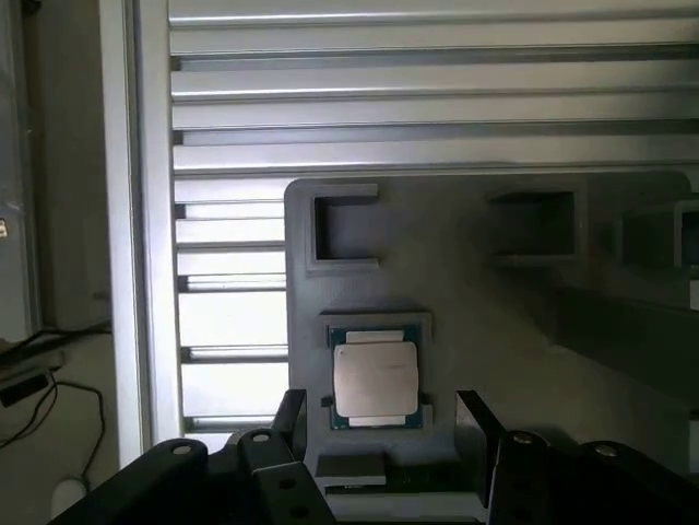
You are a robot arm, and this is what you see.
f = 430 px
> Find the depth of the spot at <388, 103>. Report lengths in metres. No need to be exact.
0.23m.
> At what distance from the camera does the spot at <454, 265> appear (metres)? No need to be exact.
0.22m.
> Is the spot at <135, 198> more in the foreground than the spot at <44, 115>? Answer yes or no.
Yes.
> Am I right that the spot at <331, 123> is closer to the camera than the spot at <102, 287>, or not? Answer yes or no.
Yes.
> how far the spot at <388, 103> from the spot at <135, 198>
Report lengths in metres. No need to be exact.
0.15m.
